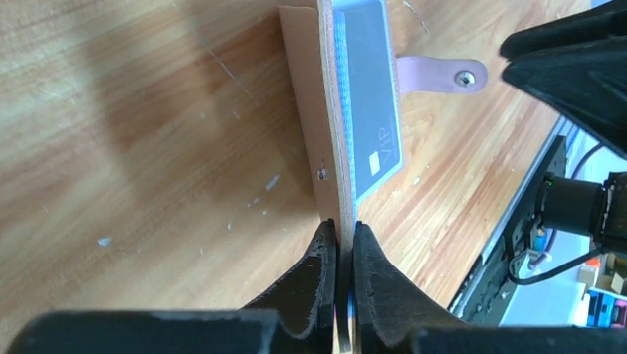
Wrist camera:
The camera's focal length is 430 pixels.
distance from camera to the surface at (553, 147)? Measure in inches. Approximately 20.0 inches.
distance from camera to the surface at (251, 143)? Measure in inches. Approximately 7.0 inches.
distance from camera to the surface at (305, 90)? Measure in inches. Approximately 7.1 inches.
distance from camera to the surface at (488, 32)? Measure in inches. Approximately 12.8 inches.
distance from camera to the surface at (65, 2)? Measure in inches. Approximately 4.8 inches.
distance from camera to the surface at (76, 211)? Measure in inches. Approximately 5.3 inches.
